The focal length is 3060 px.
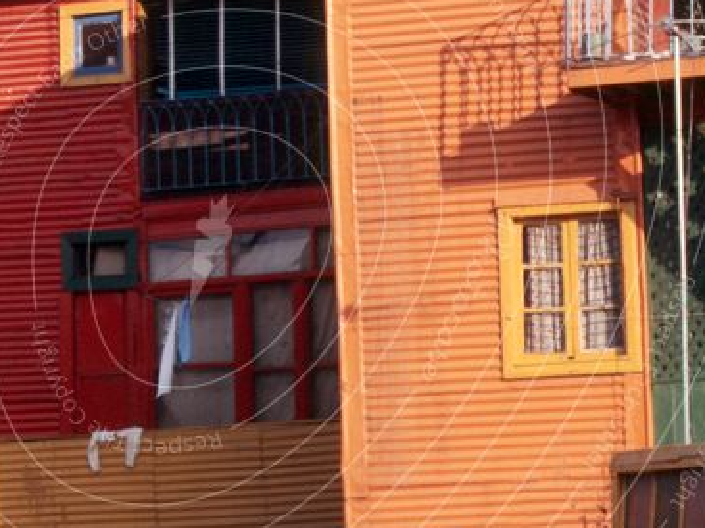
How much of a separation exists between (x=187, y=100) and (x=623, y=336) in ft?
21.3

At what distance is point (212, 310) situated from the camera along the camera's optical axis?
3192 centimetres

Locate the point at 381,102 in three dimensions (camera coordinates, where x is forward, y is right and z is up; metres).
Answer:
(28.64, 0.27, 1.51)

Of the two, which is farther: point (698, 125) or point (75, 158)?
point (75, 158)

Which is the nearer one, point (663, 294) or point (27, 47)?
point (663, 294)

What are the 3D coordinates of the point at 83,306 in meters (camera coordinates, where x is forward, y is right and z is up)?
(32.34, -2.85, -0.45)

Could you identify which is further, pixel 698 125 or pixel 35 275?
pixel 35 275

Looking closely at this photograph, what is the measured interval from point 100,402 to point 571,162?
21.7 feet

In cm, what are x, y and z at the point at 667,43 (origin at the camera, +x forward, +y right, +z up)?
(2808, 287, 201)

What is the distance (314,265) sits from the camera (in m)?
31.4

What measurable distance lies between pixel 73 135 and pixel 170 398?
10.0 ft

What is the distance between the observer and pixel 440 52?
2852cm

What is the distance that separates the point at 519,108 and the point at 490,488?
138 inches

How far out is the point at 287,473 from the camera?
98.9 feet

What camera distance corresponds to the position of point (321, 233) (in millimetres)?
31448

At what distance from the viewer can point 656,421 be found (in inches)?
1086

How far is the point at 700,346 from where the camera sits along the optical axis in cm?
2748

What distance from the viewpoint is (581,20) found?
27.9 meters

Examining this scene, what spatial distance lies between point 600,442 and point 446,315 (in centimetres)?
186

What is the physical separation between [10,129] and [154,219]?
1.93 metres

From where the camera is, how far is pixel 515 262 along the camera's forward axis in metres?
28.1
